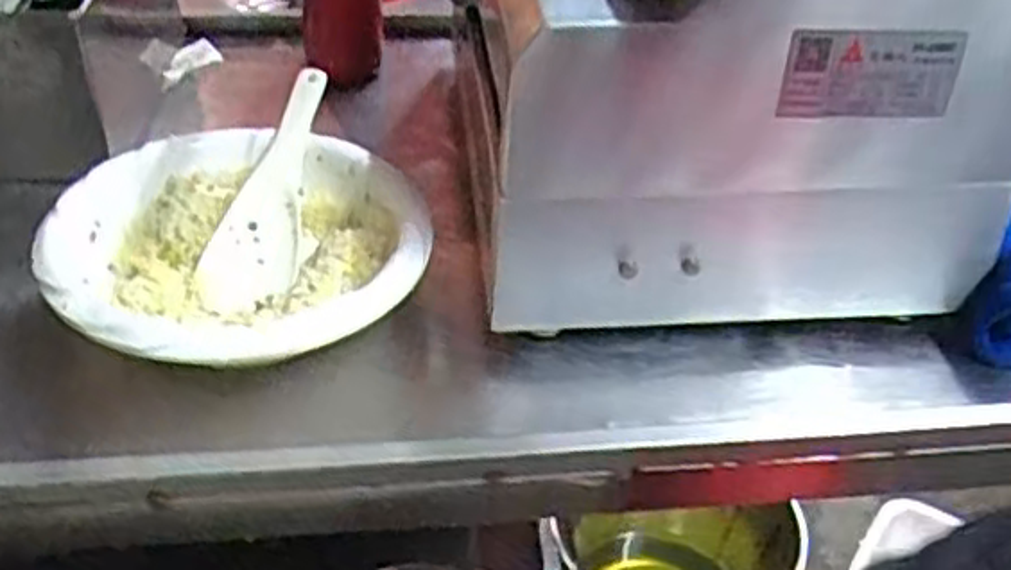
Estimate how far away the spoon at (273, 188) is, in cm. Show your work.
Opposite edges: (327, 76), (204, 307)
Real size across the view ≈ 17.9 cm
Apparent size = sqrt((327 - 204)^2 + (307 - 76)^2) = 262 px
Focal length ≈ 1080 px
Distance = focal length * real size / apparent size = 1080 * 17.9 / 262 = 73.8 cm
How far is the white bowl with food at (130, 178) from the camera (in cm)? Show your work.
Opposite edges: (29, 250), (432, 250)
Real size across the view ≈ 25.9 cm
Apparent size = 432 - 29 = 403 px
Distance = focal length * real size / apparent size = 1080 * 25.9 / 403 = 69.4 cm
